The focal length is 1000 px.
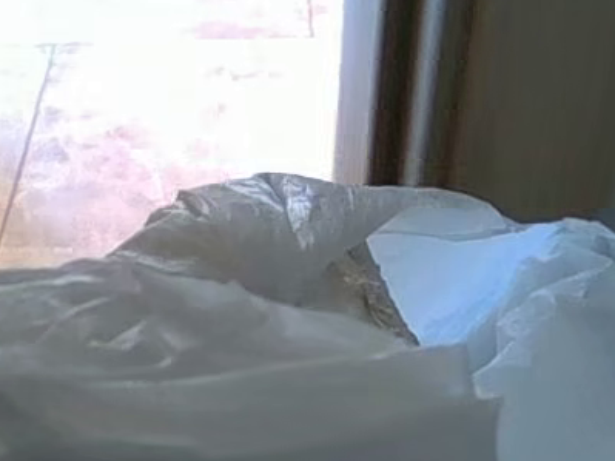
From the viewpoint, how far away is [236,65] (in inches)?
59.97

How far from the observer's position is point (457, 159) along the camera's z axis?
1.477ft

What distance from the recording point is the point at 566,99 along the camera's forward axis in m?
0.434

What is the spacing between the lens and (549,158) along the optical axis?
0.451 meters

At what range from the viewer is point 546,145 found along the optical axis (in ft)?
1.468

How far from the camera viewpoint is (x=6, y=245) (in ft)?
3.913

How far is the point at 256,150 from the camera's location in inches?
53.50

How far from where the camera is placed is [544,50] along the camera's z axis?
418 mm

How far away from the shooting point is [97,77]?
1491mm
